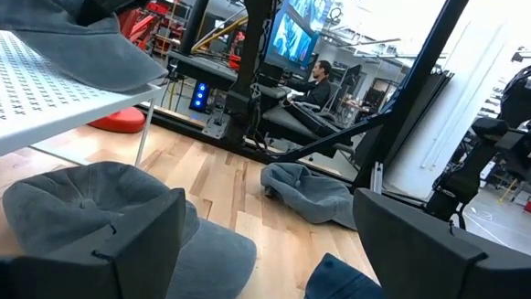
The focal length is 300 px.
Is there more horizontal room between the grey hat seen at (63, 203) and the left edge of the photo than between it and the right edge?
No.
To centre the grey hat seen at (63, 203), which direction would be counterproductive to pan, left or right?
Right.
